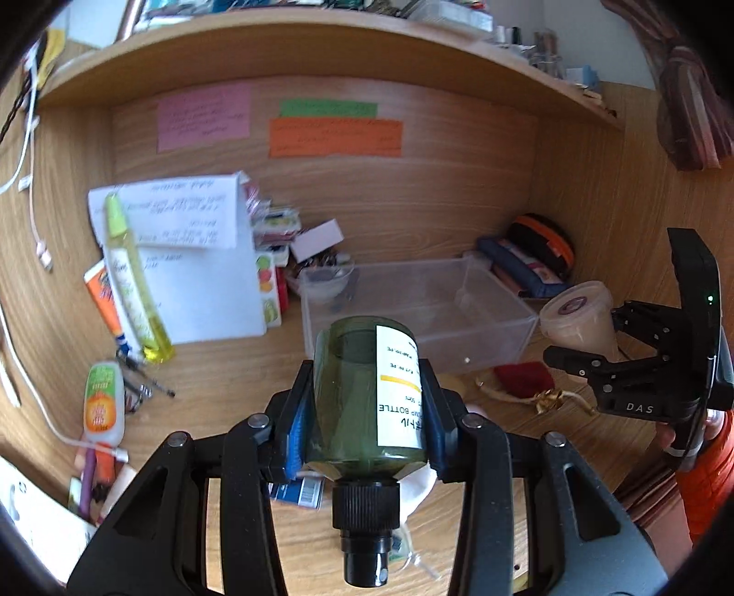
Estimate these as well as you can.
camera-to-pixel (474, 385) distance ... 295 millimeters
which nearer pixel (439, 97) or pixel (291, 379) ... pixel (291, 379)
pixel (188, 124) z-depth ... 285 millimeters
which nearer pixel (547, 403) or pixel (398, 101) ... pixel (547, 403)
pixel (481, 268) camera range ... 380 millimeters
pixel (547, 403) to pixel (398, 101) straight line ... 462 millimeters
